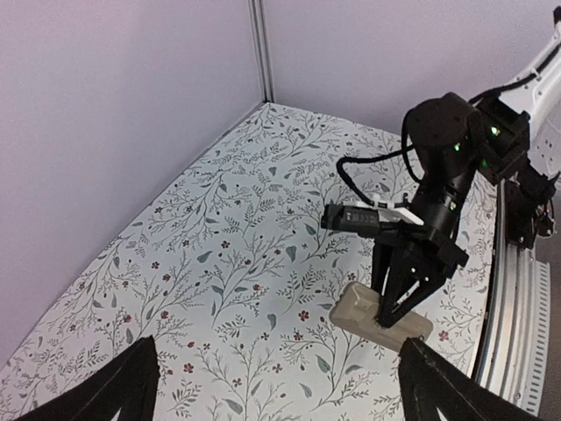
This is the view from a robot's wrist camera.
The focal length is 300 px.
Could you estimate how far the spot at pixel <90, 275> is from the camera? 52.0cm.
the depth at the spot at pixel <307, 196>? About 61.4cm from the camera.
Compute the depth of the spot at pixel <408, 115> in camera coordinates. The spot at pixel <408, 115> sits about 25.8cm away.
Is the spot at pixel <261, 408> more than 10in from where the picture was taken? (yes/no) Yes
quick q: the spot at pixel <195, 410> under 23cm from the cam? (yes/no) No
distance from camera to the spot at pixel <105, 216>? The spot at pixel <105, 216> sits about 55.8cm away.
